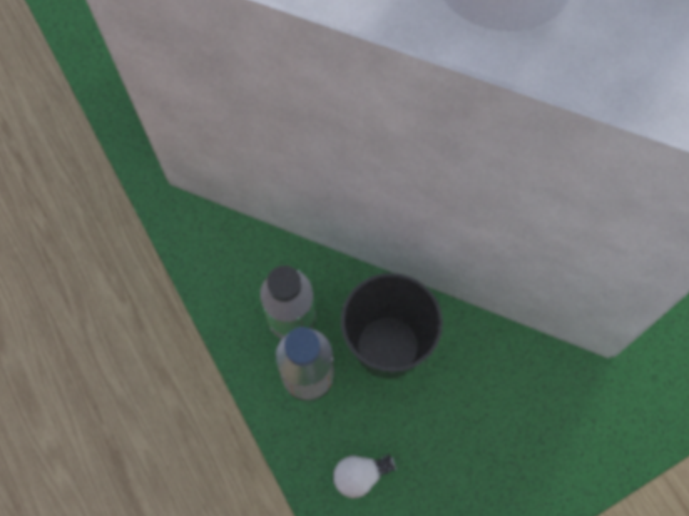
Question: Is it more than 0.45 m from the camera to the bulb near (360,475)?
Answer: Yes

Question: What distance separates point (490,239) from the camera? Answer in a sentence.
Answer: It's roughly 0.698 m from the lens.

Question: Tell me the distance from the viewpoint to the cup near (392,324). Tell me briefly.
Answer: About 0.840 m.

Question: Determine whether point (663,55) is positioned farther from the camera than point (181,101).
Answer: No

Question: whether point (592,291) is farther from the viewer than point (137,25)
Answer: Yes

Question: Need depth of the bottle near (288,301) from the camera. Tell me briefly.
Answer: 0.752 m or so.

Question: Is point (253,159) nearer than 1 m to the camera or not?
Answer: Yes

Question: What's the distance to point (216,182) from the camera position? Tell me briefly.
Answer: 0.839 m from the camera.

